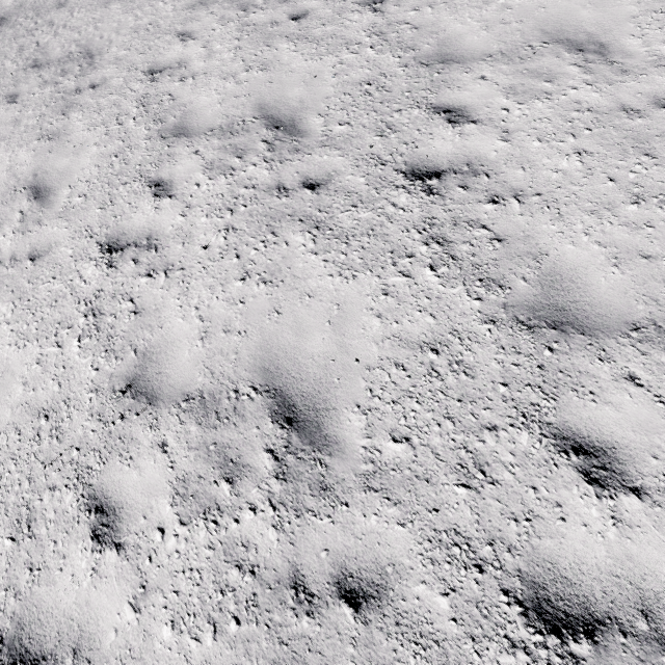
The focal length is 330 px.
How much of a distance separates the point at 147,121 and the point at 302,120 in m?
2.88

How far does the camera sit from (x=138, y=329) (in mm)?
3807

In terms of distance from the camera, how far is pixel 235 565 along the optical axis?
8.61ft

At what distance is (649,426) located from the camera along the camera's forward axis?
2.54 metres

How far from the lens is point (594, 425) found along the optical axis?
2.60 m

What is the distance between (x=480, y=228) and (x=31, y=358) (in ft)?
17.7

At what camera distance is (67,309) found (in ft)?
13.8

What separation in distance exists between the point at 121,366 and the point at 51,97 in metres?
6.93

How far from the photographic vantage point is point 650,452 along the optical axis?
97.3 inches

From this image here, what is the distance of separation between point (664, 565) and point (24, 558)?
5.09 metres

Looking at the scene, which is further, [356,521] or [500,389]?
[500,389]

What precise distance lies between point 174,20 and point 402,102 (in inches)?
236

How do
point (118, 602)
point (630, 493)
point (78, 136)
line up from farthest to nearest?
point (78, 136) → point (118, 602) → point (630, 493)

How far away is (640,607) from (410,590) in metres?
1.45

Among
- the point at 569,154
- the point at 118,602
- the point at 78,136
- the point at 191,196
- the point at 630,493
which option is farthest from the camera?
the point at 78,136

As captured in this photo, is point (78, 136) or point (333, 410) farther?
point (78, 136)

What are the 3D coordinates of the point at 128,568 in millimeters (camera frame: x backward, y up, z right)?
(-2787, -1981, -1711)

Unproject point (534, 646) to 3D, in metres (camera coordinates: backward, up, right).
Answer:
(-2.16, -2.04, 1.31)

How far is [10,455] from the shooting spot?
11.5 ft

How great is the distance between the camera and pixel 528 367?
286cm

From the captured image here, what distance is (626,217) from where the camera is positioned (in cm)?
328

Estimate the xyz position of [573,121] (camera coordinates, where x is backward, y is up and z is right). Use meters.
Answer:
(-3.88, 2.47, 2.81)

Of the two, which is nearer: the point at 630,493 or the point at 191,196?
the point at 630,493
